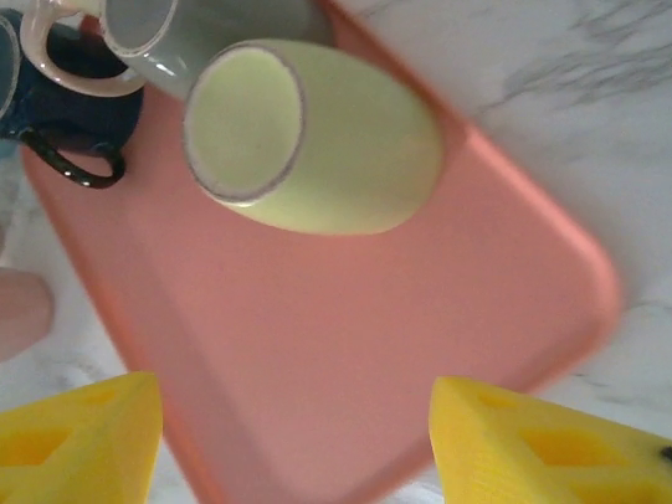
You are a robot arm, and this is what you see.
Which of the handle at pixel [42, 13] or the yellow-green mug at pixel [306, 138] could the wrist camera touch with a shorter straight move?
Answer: The yellow-green mug.
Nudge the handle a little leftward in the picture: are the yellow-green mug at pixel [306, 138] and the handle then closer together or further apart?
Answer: Further apart.
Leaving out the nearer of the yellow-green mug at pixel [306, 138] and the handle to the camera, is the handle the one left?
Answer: Yes.
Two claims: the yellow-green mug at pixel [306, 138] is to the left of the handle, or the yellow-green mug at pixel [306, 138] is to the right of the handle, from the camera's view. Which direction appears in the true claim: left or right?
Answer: Right.
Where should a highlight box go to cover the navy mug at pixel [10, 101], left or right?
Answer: Left.
